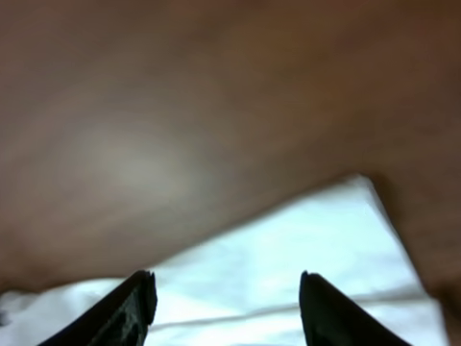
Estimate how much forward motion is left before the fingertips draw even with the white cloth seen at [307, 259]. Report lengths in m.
Approximately 0.119m.
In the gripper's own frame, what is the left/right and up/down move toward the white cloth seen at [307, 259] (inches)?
It's 2.4in to the right and 3.6in down in the gripper's frame.
